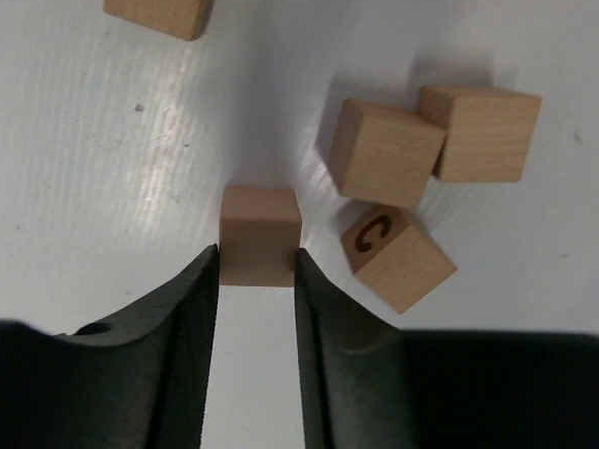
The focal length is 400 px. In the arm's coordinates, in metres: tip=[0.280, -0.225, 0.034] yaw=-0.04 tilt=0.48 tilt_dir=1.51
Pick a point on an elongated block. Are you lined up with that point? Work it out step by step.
Elongated block: at (260, 217)
Where the gripper would land: (256, 254)
Error right in the image ≈ 0.001 m
Error up in the image ≈ 0.016 m
Image right, in the arm's axes = (cos(yaw), sin(yaw)) = (cos(-0.04), sin(-0.04)) = (0.999, -0.040)
Image up, in the arm's axes = (-sin(yaw), cos(yaw)) = (0.040, 0.999)
Move = error right * image right + error up * image up = 0.001 * (0.999, -0.040) + 0.016 * (0.040, 0.999) = (0.002, 0.016) m
Target = tip + move = (0.280, -0.225) + (0.002, 0.016) = (0.282, -0.209) m
Distance to move = sqrt(0.002^2 + 0.016^2) = 0.016 m
Lined up (within 0.02 m)? 0.016 < 0.02, so yes
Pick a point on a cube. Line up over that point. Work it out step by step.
Cube: at (385, 149)
Where the gripper would land: (256, 254)
Error right in the image ≈ 0.043 m
Error up in the image ≈ 0.042 m
Image right, in the arm's axes = (cos(yaw), sin(yaw)) = (cos(-0.04), sin(-0.04)) = (0.999, -0.040)
Image up, in the arm's axes = (-sin(yaw), cos(yaw)) = (0.040, 0.999)
Move = error right * image right + error up * image up = 0.043 * (0.999, -0.040) + 0.042 * (0.040, 0.999) = (0.045, 0.040) m
Target = tip + move = (0.280, -0.225) + (0.045, 0.040) = (0.325, -0.185) m
Distance to move = sqrt(0.045^2 + 0.040^2) = 0.060 m
Lined up to begin with (within 0.02 m)? 0.060 >= 0.02, so no
